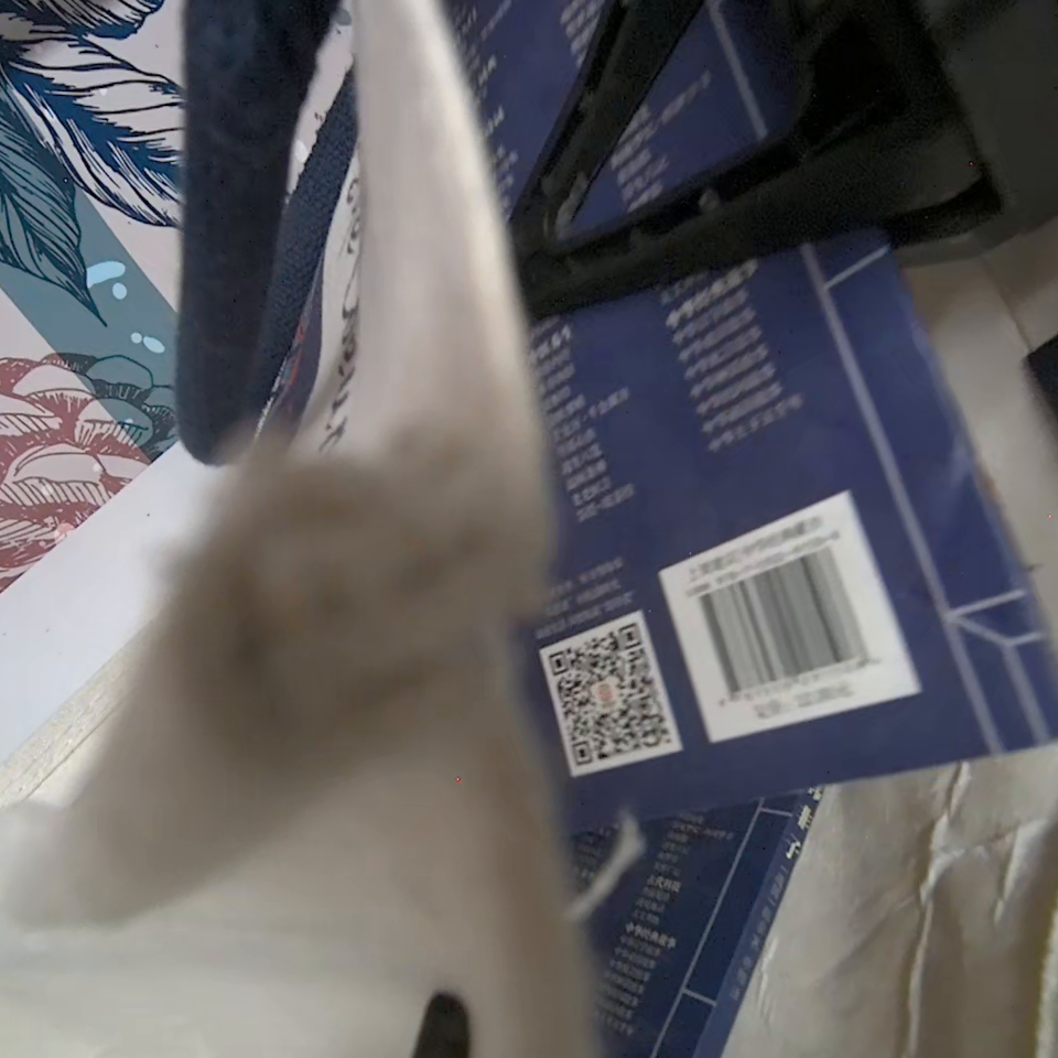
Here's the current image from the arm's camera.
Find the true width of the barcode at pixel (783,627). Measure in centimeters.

2.1cm

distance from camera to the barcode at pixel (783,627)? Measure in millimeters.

117mm

